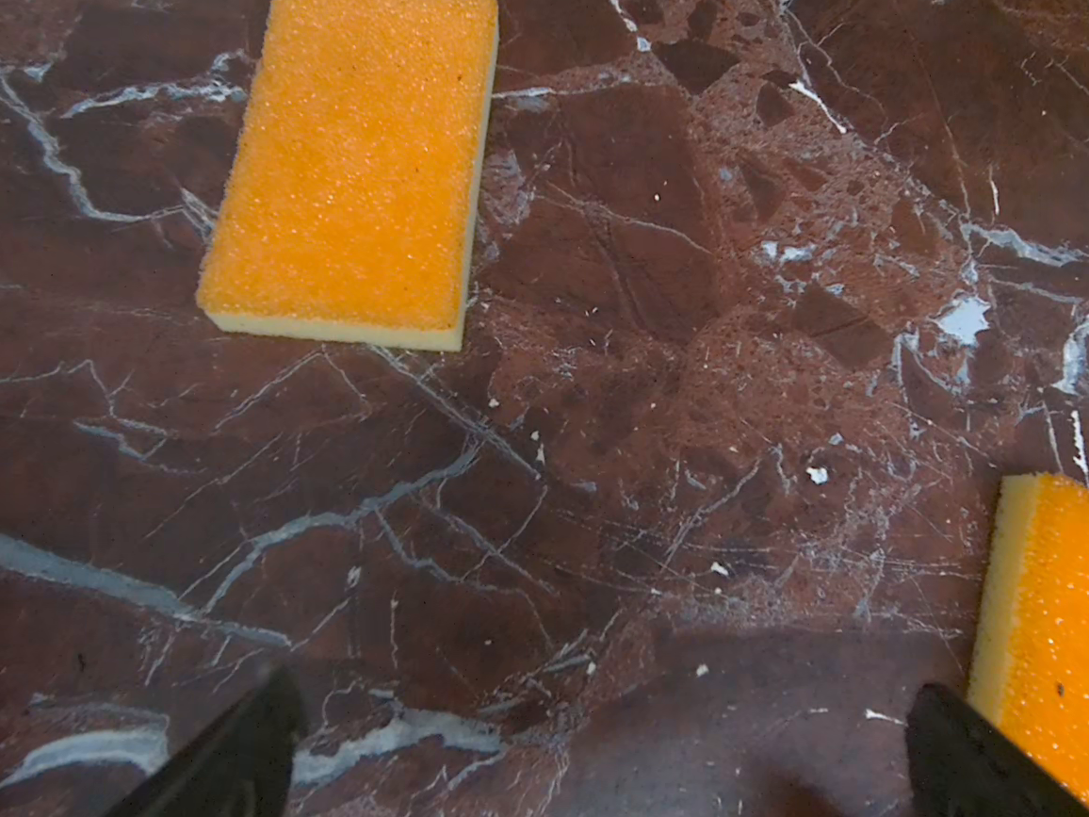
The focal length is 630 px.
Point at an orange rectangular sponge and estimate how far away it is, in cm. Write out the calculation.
Pixel: (347, 217)
Edge pixels: (239, 143), (480, 171)
Size in pixels = √((480 − 239)² + (171 − 143)²) = 243 px
Physical size ≈ 7.0 cm
Depth = focal length × physical size / size in pixels = 630 × 7.0 / 243 = 18.1 cm
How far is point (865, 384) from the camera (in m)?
0.207
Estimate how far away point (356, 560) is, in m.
0.173
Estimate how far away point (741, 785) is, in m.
0.167
